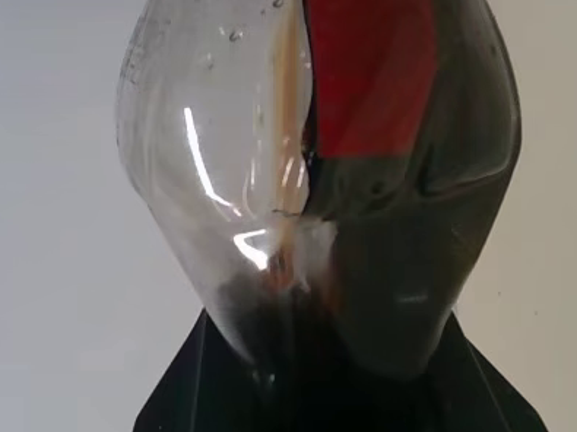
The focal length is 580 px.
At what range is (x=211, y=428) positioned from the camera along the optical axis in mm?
60

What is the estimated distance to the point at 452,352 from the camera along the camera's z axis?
0.229 feet

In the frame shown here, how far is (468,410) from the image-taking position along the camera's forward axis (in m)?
0.063

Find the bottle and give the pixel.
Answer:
[380,263]

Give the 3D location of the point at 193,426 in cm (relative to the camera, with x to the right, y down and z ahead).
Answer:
(-1.0, 2.2, 6.0)

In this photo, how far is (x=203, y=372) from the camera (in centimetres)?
6.6

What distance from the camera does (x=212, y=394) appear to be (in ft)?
0.206

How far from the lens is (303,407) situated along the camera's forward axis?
0.207 ft

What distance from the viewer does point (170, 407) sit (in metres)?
0.062

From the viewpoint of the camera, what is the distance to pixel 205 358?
67 millimetres
